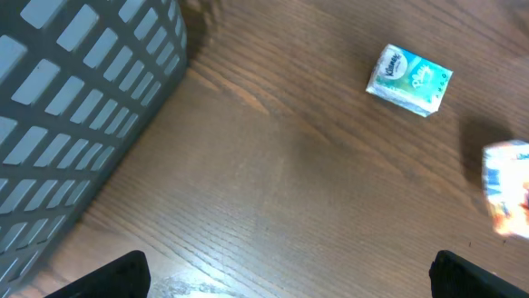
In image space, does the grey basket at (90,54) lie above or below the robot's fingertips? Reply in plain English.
The grey basket at (90,54) appears above the robot's fingertips in the image.
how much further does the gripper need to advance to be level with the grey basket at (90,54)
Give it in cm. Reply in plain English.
11.7 centimetres in the pointing direction.
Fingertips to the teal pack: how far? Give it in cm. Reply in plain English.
That's about 27.4 centimetres.
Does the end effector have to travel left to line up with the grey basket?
Yes.
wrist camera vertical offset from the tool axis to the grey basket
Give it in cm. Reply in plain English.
I'd say 5.4 centimetres up.
